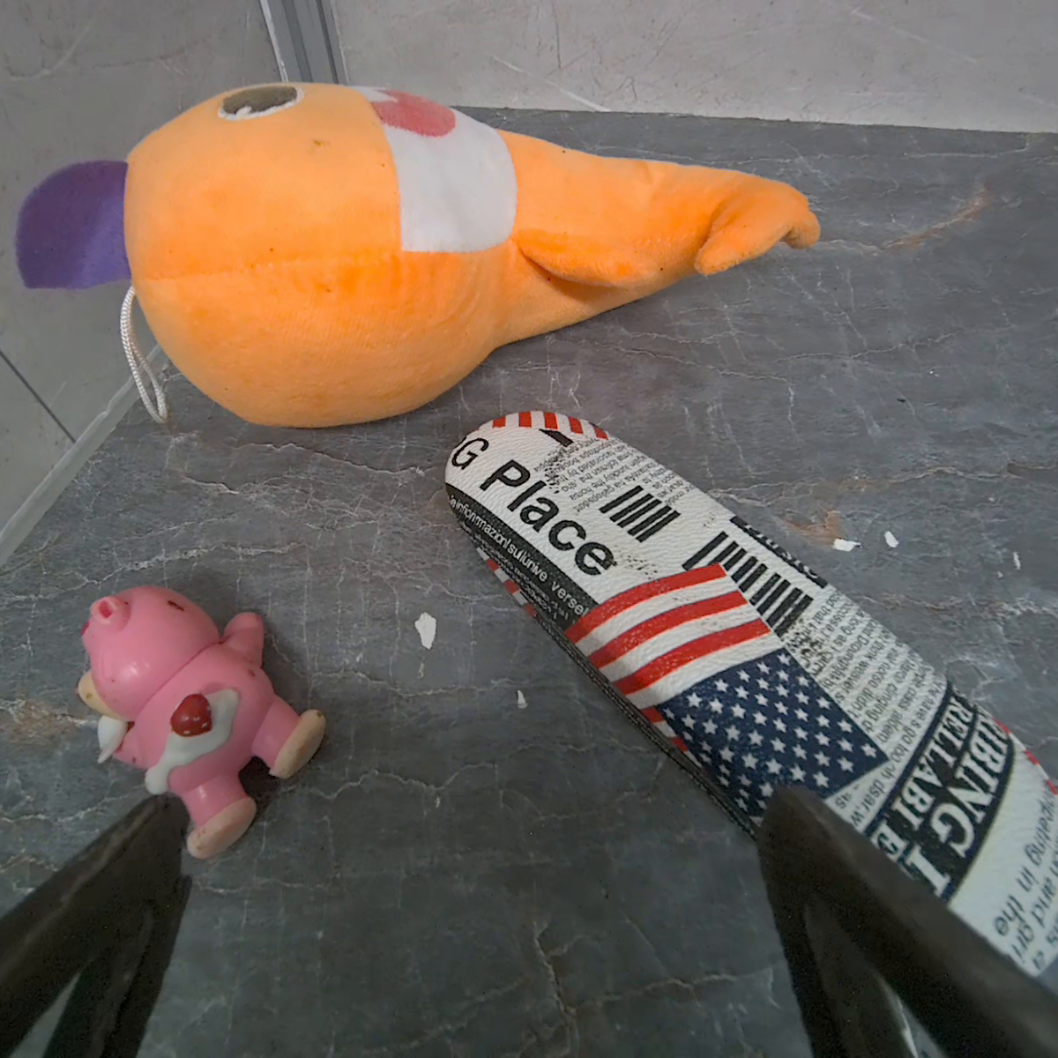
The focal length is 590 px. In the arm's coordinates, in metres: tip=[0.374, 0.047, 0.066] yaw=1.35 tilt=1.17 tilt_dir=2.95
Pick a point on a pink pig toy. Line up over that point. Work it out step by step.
Pink pig toy: pixel (173, 685)
Going straight down, the gripper lands at: (488, 897)
Gap right in the picture ≈ -0.072 m
Gap up in the picture ≈ 0.036 m
Picture right, in the arm's axes = (cos(yaw), sin(yaw)) = (cos(1.35), sin(1.35)) = (0.219, 0.976)
Picture up, in the arm's axes = (-sin(yaw), cos(yaw)) = (-0.976, 0.219)
Move = gap right * picture right + gap up * picture up = -0.072 * (0.219, 0.976) + 0.036 * (-0.976, 0.219) = (-0.051, -0.062) m
Goal = tip + move = (0.374, 0.047) + (-0.051, -0.062) = (0.323, -0.015) m
Length of the move = sqrt((-0.051)^2 + (-0.062)^2) = 0.080 m
Lined up before the move (within 0.02 m)? 0.080 >= 0.02, so no
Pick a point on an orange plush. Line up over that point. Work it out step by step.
Orange plush: pixel (338, 236)
Going straight down, the gripper lands at: (488, 897)
Gap right in the picture ≈ -0.031 m
Gap up in the picture ≈ 0.122 m
Picture right, in the arm's axes = (cos(yaw), sin(yaw)) = (cos(1.35), sin(1.35)) = (0.219, 0.976)
Picture up, in the arm's axes = (-sin(yaw), cos(yaw)) = (-0.976, 0.219)
Move = gap right * picture right + gap up * picture up = -0.031 * (0.219, 0.976) + 0.122 * (-0.976, 0.219) = (-0.126, -0.004) m
Goal = tip + move = (0.374, 0.047) + (-0.126, -0.004) = (0.248, 0.043) m
Length of the move = sqrt((-0.126)^2 + (-0.004)^2) = 0.126 m
Lined up before the move (within 0.02 m)? 0.126 >= 0.02, so no
